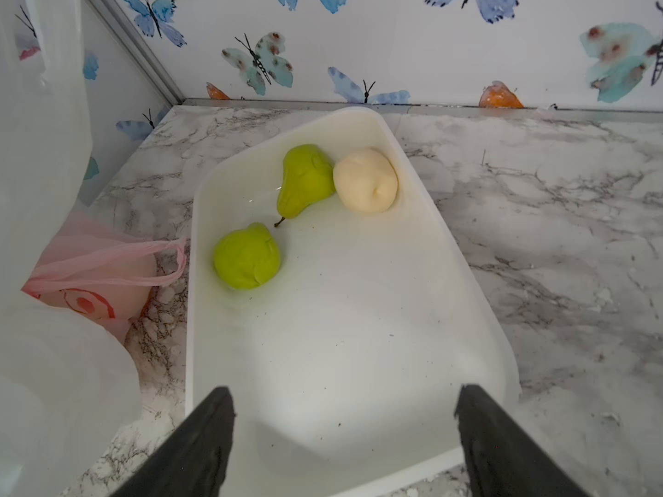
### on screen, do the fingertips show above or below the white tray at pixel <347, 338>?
below

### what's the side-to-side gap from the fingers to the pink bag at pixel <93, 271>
left 26.2 centimeters

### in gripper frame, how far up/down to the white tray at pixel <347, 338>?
down 14.3 centimeters

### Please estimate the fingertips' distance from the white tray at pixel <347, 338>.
approximately 22.3 centimeters

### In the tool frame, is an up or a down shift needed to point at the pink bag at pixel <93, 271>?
down

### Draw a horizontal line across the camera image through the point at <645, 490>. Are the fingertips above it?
yes

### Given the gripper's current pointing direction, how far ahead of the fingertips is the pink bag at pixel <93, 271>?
approximately 21.1 centimeters

